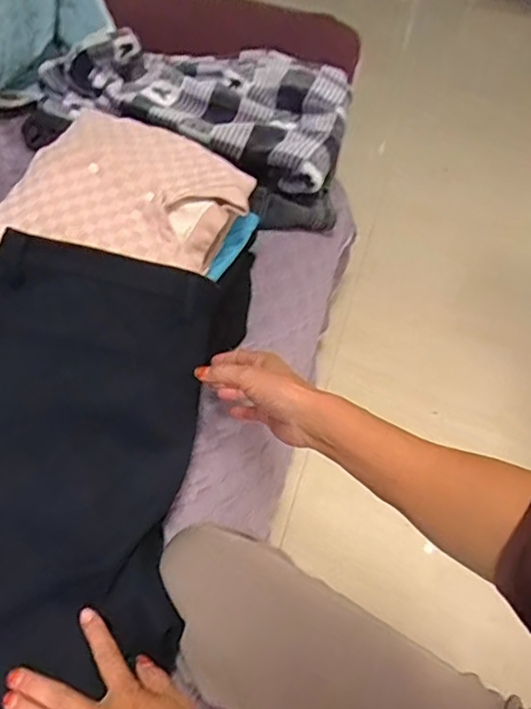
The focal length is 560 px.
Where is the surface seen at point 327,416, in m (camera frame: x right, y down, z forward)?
(0.053, 0.053, 0.481)

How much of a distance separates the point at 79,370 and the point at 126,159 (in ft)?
0.879

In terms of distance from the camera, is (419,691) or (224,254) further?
(224,254)

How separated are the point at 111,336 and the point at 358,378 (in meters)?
0.692

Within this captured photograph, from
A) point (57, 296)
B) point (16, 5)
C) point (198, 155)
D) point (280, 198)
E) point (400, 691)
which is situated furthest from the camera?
point (16, 5)

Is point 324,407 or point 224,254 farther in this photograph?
point 224,254

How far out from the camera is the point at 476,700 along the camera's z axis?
1.545ft

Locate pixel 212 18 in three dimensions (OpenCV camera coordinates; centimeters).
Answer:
(-11.1, -70.6, 118.7)

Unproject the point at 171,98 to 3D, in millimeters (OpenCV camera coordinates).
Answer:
(-151, -409, 904)

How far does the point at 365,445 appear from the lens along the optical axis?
46.8 centimetres

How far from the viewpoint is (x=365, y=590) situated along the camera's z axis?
940 millimetres

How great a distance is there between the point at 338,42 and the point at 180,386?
2.695ft

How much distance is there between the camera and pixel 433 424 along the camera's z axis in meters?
1.125

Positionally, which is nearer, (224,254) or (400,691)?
(400,691)

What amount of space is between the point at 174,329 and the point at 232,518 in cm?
22.0

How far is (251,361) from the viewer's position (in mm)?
505

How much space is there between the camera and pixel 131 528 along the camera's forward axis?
0.521 meters

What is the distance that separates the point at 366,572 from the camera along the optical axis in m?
0.935

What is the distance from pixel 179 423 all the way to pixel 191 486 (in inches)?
2.87

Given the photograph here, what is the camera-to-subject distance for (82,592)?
0.498 meters

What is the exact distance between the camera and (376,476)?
0.466 m

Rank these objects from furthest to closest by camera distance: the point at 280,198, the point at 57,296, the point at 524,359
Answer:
the point at 524,359, the point at 280,198, the point at 57,296

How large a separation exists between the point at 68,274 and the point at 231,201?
0.663ft
